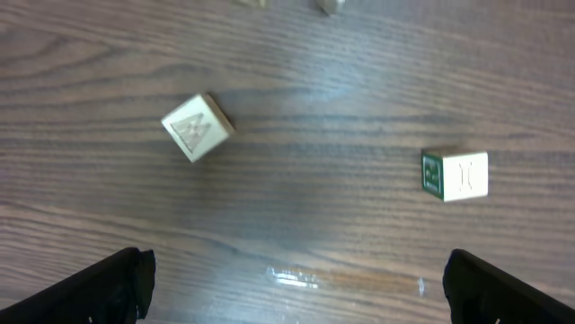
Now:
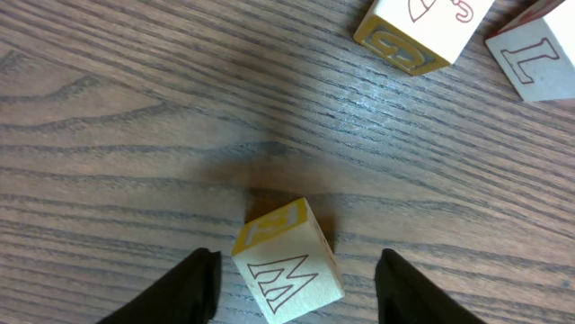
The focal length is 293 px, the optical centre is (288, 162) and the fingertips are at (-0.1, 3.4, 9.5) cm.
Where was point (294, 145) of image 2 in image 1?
[199, 64]
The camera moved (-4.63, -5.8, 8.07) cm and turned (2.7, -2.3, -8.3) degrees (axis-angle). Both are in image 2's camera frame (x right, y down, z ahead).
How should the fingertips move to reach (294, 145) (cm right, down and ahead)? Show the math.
Match in image 1: (199, 64)
Lens distortion: small
Corrected for the turn = (199, 64) rotated by (-2.7, 2.3, 8.3) degrees = (227, 69)
Parallax in y = 69 - 145 = -76 px
Pixels from centre = 69 - 162 = -93 px
Depth = (focal length × move down - pixels from centre × move ahead) / parallax = (293 × (-5.8) - (-93) × 8.07) / (-76) = (-1699.4 - (-750.51)) / (-76) = -948.89 / (-76) = 12.5 cm
Right of the camera = (x - centre x) × depth / focal length = (294 - 288) × 12.5 / 293 = 0.3 cm
Down from the camera = (y - centre y) × depth / focal length = (145 - 162) × 12.5 / 293 = -0.7 cm
From the fingertips = (right, down, depth) - fingertips = (0.3, -0.7, 12.5) - (-0.1, 3.4, 9.5) = (0.4, -4.1, 3.0) cm
If I closed now, would that point be between the fingertips? no
